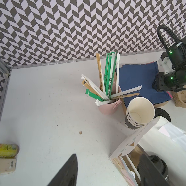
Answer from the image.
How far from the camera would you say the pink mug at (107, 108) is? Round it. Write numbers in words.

forty-four centimetres

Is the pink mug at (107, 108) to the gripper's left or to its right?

right

